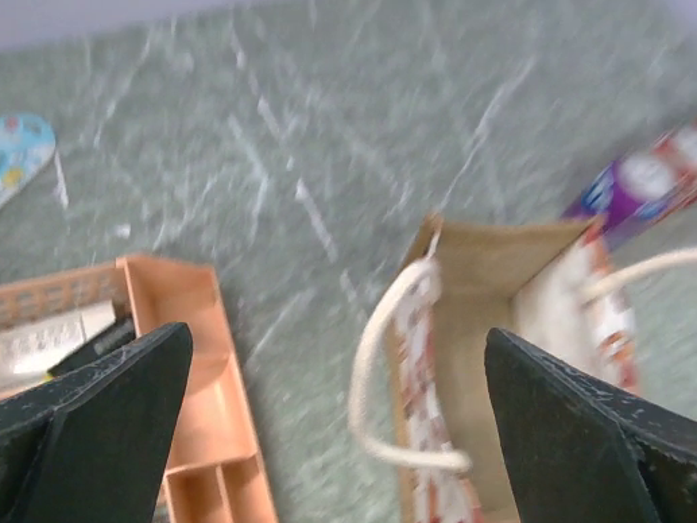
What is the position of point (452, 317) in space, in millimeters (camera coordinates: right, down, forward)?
(99, 53, 504)

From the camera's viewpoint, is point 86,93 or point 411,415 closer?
point 411,415

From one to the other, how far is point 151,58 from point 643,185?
53.0cm

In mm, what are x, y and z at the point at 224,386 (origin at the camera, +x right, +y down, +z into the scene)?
(-101, 102, 428)

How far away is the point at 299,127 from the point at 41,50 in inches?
12.02

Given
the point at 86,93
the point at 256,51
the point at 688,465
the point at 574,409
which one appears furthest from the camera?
the point at 256,51

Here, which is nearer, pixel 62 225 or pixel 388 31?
pixel 62 225

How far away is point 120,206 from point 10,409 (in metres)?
0.465

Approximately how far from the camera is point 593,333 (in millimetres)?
381

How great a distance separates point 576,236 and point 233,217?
1.031 ft

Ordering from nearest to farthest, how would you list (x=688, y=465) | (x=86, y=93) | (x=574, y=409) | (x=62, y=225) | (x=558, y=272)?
(x=688, y=465)
(x=574, y=409)
(x=558, y=272)
(x=62, y=225)
(x=86, y=93)

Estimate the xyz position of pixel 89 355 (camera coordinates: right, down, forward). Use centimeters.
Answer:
(-19.9, 7.2, 39.9)

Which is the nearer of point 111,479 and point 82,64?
point 111,479

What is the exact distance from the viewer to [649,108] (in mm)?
668

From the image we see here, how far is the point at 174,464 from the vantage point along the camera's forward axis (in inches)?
15.55

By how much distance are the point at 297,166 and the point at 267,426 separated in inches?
10.60

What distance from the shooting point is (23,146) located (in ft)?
1.741

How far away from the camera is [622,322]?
14.25 inches

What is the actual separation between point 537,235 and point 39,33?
0.575 meters

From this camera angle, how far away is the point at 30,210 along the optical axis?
0.502 meters

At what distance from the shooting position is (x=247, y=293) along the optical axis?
0.494m

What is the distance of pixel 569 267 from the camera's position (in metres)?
0.409

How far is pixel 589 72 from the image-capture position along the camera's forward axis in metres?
0.683
